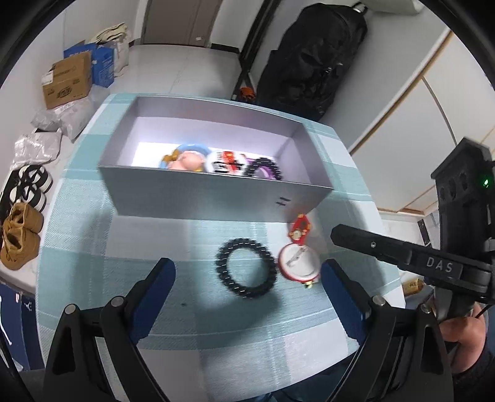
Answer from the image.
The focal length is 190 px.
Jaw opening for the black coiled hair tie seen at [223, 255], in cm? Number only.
5.3

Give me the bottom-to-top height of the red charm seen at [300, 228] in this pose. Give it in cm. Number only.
2.0

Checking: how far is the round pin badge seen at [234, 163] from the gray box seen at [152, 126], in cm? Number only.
9.9

